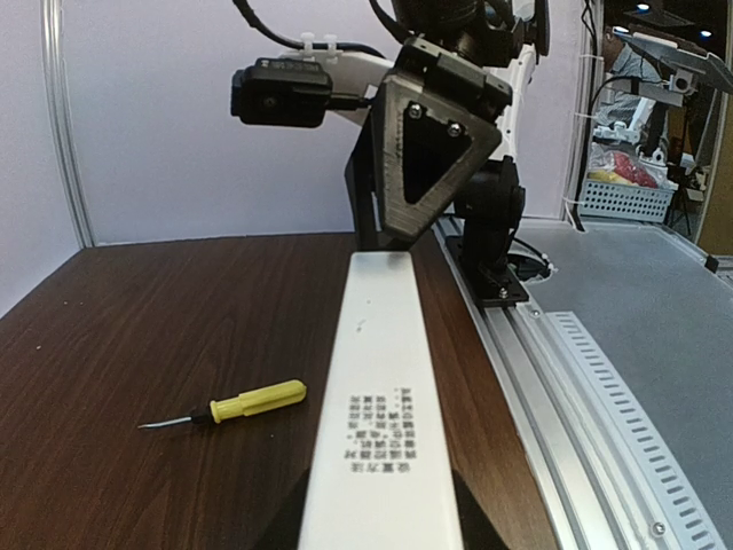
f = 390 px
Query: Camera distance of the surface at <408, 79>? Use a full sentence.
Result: Looking through the camera, the surface at <408, 79> is about 0.175 m away.
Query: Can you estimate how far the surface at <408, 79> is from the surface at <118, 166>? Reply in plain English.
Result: Straight-line distance, the surface at <118, 166> to the surface at <408, 79>: 0.714 m.
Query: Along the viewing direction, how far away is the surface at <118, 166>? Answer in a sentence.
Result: The distance between the camera and the surface at <118, 166> comes out to 0.630 m.
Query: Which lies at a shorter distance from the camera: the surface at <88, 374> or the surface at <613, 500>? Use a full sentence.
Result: Comparing the surface at <88, 374> and the surface at <613, 500>, the smaller distance from the camera belongs to the surface at <613, 500>.
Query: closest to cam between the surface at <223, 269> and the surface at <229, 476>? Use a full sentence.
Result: Between the surface at <229, 476> and the surface at <223, 269>, the nearer to the camera turns out to be the surface at <229, 476>.
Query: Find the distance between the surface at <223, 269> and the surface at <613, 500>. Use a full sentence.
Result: Between the surface at <223, 269> and the surface at <613, 500>, the distance is 0.539 m.
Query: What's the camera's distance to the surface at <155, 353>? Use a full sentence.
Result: The distance between the lens and the surface at <155, 353> is 0.364 m.
